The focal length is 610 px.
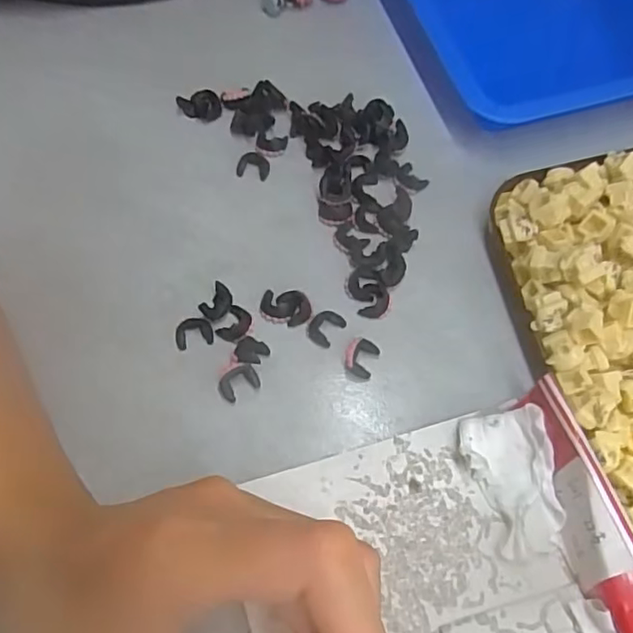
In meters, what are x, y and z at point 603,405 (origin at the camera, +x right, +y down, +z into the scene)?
(0.107, 0.033, 0.224)

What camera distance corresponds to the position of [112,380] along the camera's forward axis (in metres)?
0.26

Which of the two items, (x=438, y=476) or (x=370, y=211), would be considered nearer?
(x=438, y=476)

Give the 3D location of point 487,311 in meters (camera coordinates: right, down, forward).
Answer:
(0.075, -0.002, 0.267)

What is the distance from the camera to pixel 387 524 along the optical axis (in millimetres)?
225

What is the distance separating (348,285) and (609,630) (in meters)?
0.16

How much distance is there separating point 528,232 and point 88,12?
27.5 centimetres

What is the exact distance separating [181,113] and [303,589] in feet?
0.86

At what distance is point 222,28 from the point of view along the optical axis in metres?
0.35

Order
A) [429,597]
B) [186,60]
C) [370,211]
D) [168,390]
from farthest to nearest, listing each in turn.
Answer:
[186,60], [370,211], [168,390], [429,597]

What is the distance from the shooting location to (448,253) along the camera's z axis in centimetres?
28.4

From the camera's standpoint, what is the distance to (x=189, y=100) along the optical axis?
12.62 inches

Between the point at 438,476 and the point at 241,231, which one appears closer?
the point at 438,476

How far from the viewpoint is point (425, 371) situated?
0.837ft

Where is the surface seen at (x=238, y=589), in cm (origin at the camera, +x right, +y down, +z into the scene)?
(-1.8, 6.2, 13.5)

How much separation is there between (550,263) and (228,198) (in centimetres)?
15.1

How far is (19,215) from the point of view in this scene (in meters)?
0.29

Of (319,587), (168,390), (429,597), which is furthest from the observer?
(168,390)

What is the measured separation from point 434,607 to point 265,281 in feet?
0.50

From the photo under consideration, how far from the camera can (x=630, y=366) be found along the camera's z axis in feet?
0.80

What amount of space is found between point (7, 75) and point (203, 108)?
0.11m

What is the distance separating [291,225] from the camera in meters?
0.29

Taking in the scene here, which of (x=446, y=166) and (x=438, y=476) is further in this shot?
(x=446, y=166)
